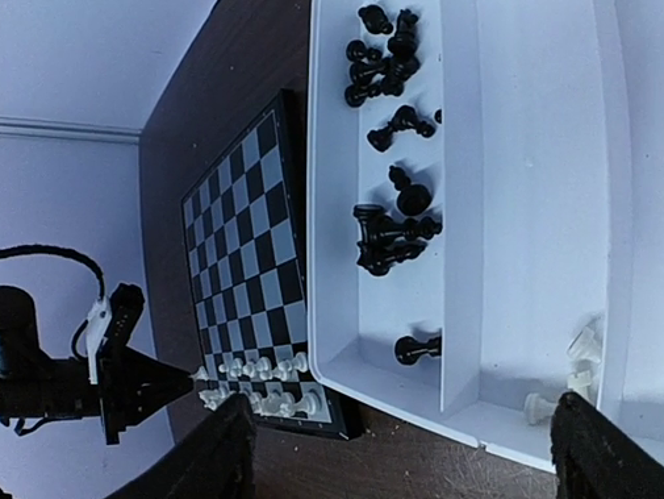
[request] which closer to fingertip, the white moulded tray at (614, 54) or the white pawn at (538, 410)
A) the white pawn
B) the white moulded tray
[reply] A
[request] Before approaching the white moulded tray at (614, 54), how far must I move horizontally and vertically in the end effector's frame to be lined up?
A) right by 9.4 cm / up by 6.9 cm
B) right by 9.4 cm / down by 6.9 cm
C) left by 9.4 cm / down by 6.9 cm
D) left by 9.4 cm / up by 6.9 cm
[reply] A
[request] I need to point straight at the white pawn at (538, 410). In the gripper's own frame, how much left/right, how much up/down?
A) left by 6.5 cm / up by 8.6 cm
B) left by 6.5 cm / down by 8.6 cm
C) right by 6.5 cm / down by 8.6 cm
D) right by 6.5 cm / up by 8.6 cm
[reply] C
